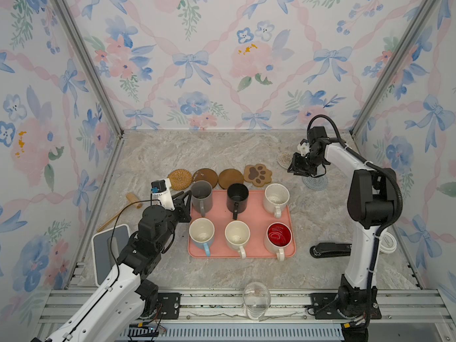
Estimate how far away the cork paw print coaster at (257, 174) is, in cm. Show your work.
Endpoints: (243, 174), (271, 174)
True size ≈ 12.0 cm
Size in pixels = 271 - 243 = 28 px
Focal length ≈ 250 px
Depth = focal length · true size / size in pixels = 250 · 12.0 / 28 = 107.1 cm
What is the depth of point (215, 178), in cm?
104.8
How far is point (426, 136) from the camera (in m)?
0.828
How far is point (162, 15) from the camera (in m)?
0.851
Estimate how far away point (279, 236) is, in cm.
87.4
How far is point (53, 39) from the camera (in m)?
0.795
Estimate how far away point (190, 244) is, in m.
0.867
